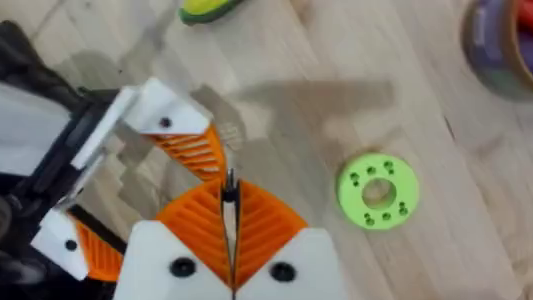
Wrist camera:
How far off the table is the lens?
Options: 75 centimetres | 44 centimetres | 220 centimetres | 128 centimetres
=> 44 centimetres
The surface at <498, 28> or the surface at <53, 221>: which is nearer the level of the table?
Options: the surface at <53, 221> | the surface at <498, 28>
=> the surface at <498, 28>
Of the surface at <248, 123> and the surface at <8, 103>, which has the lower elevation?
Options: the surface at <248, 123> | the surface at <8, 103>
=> the surface at <248, 123>
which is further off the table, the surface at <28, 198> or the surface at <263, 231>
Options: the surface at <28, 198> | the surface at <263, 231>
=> the surface at <263, 231>
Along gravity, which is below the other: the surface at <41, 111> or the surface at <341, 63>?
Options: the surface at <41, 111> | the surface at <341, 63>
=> the surface at <341, 63>
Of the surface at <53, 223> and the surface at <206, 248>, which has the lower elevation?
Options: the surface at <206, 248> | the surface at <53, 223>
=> the surface at <53, 223>
